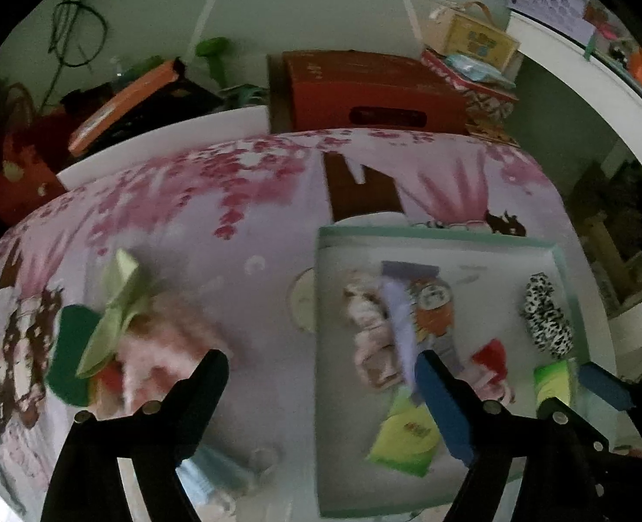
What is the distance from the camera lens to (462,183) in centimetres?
30.4

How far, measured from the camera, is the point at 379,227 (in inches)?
9.00

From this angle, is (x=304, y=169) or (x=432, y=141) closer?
(x=304, y=169)

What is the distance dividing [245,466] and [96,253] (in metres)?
0.29

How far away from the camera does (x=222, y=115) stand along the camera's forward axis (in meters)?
0.32

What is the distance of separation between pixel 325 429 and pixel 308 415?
17 millimetres

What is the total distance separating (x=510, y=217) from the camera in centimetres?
28.1

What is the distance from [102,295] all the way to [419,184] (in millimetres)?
385

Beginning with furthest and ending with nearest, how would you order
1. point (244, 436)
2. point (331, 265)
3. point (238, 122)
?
point (238, 122) > point (331, 265) > point (244, 436)

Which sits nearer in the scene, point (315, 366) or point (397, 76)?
point (315, 366)

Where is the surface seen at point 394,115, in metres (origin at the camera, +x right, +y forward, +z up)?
(0.127, 0.405, 0.257)

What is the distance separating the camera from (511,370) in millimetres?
188

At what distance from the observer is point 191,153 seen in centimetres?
32.8

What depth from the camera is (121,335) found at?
13.2 centimetres

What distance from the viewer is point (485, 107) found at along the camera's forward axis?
0.45m

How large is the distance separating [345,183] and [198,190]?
0.565 feet

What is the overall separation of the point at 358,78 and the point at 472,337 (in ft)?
1.40

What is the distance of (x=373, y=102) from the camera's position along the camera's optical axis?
38.6 cm

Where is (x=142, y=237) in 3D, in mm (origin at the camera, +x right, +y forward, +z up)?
(-200, 251, 30)

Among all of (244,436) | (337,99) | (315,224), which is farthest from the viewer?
(337,99)

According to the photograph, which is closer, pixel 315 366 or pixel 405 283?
pixel 405 283

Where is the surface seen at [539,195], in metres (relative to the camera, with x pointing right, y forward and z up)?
(0.348, 0.310, 0.113)

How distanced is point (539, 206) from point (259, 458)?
46.6 centimetres
